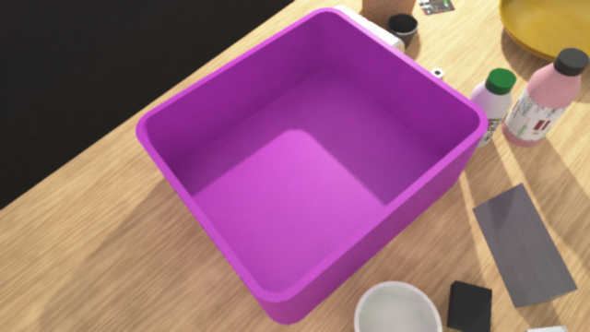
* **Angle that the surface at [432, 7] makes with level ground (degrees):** 0 degrees
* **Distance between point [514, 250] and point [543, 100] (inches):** 6.9 in
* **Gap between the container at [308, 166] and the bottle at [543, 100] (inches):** 3.3 in
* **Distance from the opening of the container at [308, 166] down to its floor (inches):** 4.1 in
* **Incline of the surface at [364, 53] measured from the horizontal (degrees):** 90 degrees
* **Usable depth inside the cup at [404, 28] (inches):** 1.6 in
